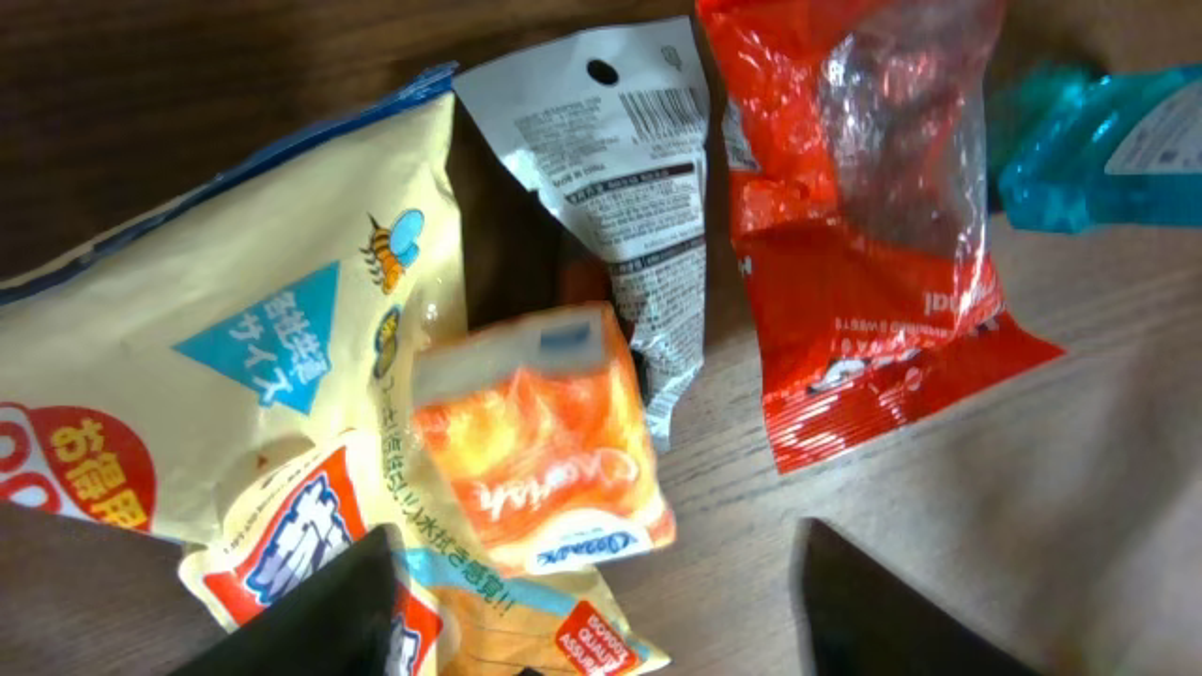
(1) The camera defines the axes x right, y down, z forward. What's the position of the mouthwash bottle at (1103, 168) relative to it in m?
Solution: (0.172, -0.059, 0.207)
(2) so where's the small orange packet relative to the camera? x, y, z please, in m, axes x right, y down, z forward.
Solution: (-0.017, 0.015, 0.142)
